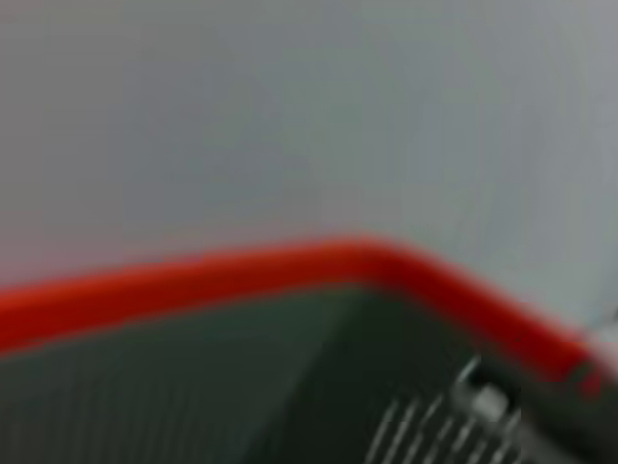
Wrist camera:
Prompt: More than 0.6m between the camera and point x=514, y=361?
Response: no

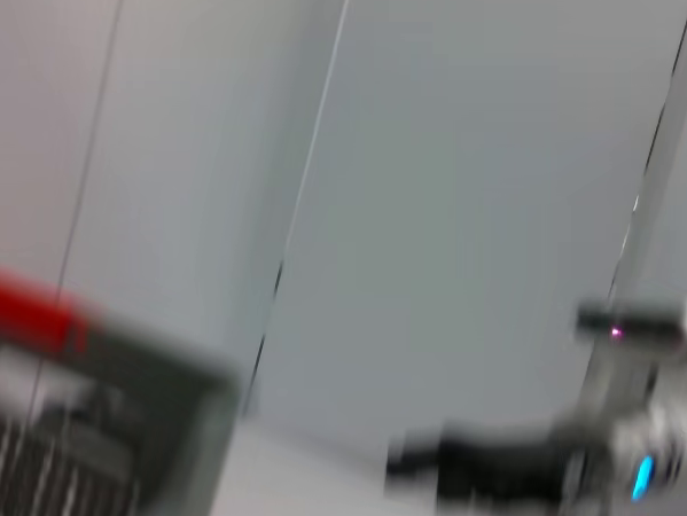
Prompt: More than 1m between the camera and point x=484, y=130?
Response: no

